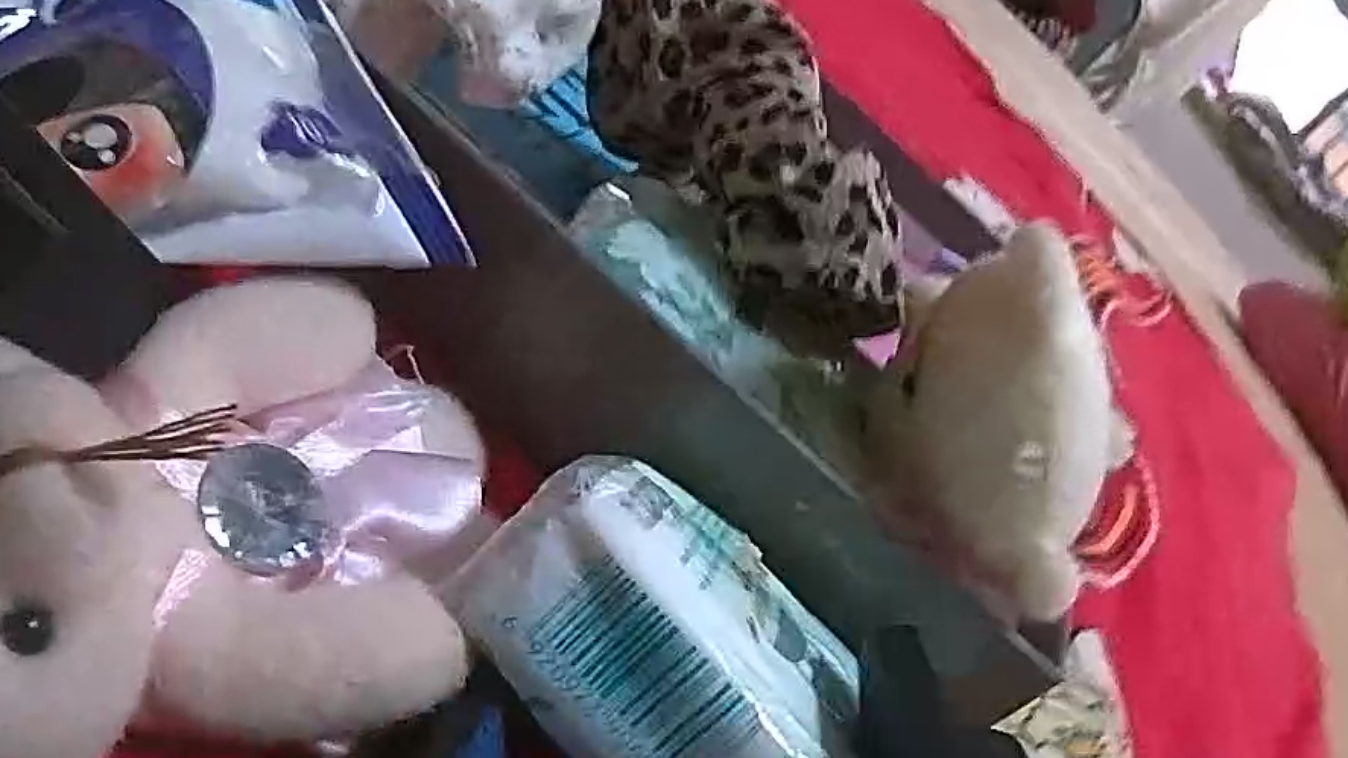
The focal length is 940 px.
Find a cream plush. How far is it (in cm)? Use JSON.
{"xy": [990, 423], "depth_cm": 13.4}
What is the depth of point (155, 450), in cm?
8.6
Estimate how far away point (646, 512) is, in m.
0.106
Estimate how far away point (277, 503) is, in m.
0.096
